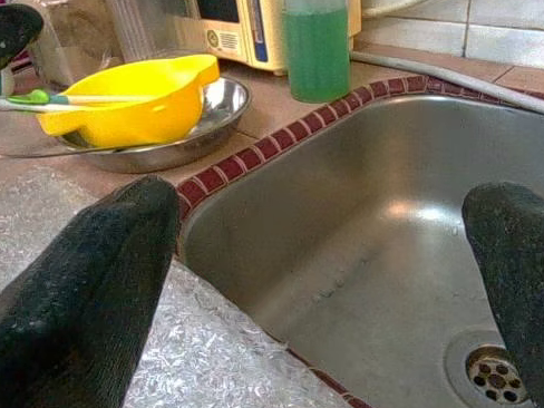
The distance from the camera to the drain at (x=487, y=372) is 14 in.
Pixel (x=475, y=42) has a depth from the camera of 18 in.
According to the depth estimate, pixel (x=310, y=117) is 16 in from the camera.
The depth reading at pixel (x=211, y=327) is 7 in.
